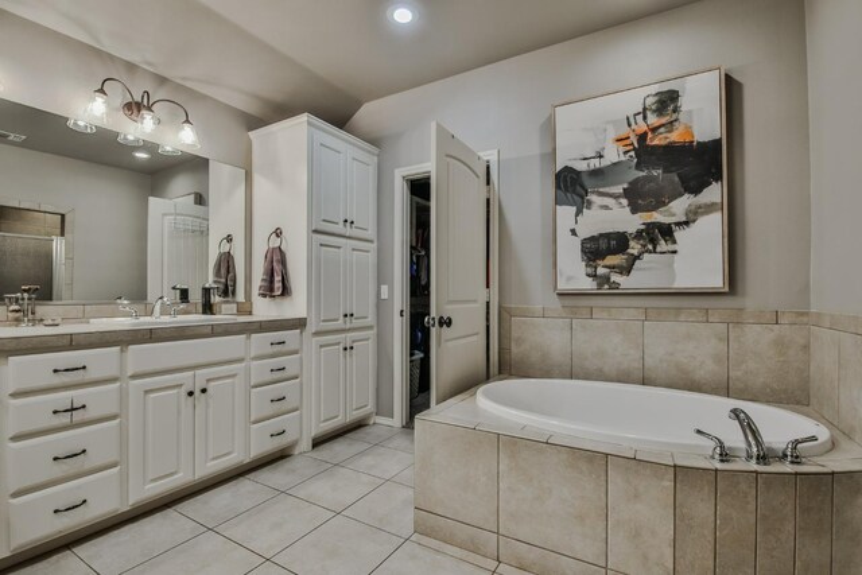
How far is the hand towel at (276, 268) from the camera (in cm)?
277.0
